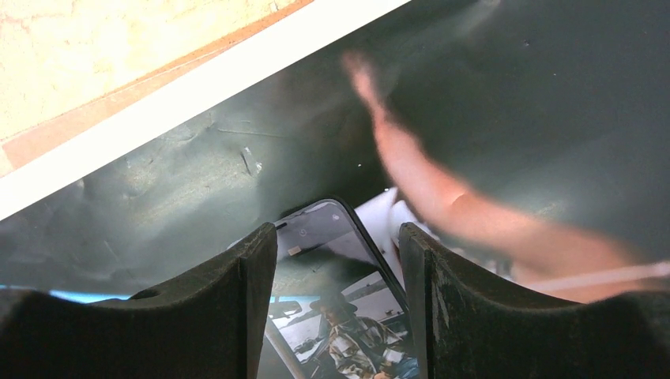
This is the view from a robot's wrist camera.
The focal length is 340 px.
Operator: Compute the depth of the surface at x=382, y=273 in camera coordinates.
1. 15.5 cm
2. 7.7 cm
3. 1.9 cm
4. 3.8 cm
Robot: 1
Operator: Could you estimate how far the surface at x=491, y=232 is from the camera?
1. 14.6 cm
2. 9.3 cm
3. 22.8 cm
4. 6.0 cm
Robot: 1
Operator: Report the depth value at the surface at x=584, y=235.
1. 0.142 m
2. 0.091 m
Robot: 1
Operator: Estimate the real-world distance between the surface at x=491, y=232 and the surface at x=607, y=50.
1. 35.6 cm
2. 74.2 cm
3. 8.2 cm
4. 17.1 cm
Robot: 3
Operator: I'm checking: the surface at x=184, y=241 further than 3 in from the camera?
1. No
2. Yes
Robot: 2
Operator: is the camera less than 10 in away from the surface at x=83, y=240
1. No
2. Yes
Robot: 2
